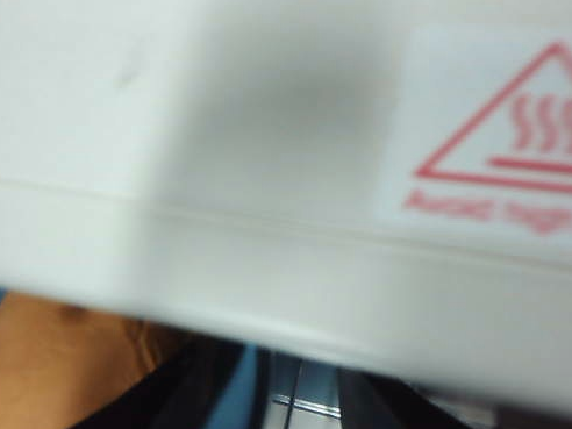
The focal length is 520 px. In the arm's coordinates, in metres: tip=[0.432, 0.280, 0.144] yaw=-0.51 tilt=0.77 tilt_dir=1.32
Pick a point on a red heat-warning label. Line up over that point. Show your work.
Red heat-warning label: at (523, 134)
Spot straight below the gripper: (270, 355)
Error right in the image ≈ 0.045 m
Error up in the image ≈ 0.008 m
Image right, in the arm's axes = (cos(yaw), sin(yaw)) = (cos(-0.51), sin(-0.51)) = (0.873, -0.488)
Image up, in the arm's axes = (-sin(yaw), cos(yaw)) = (0.488, 0.873)
Move = error right × image right + error up × image up = 0.045 × (0.873, -0.488) + 0.008 × (0.488, 0.873) = (0.043, -0.015) m
New position = tip + move = (0.432, 0.280) + (0.043, -0.015) = (0.475, 0.265) m
Distance to move = √(0.043² + (-0.015)²) = 0.046 m
Lined up before the move (within 0.02 m)? 0.046 ≥ 0.02, so no
